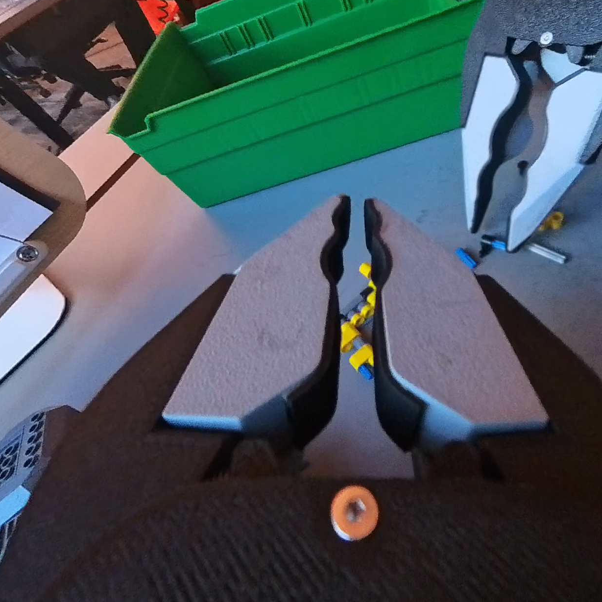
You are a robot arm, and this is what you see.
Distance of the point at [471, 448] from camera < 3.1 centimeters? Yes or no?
no

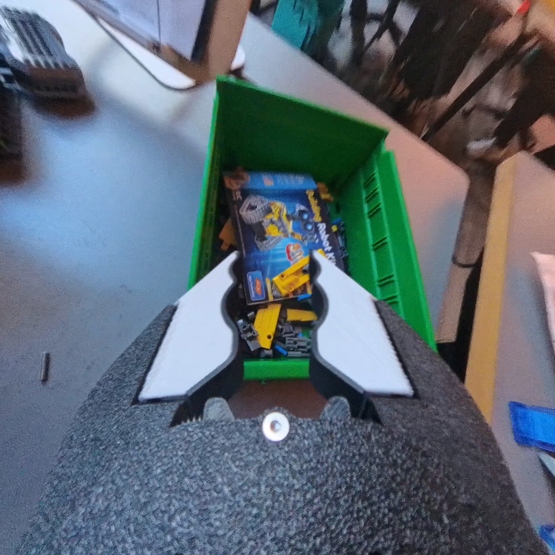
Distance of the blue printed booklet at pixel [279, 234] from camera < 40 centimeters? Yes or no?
yes

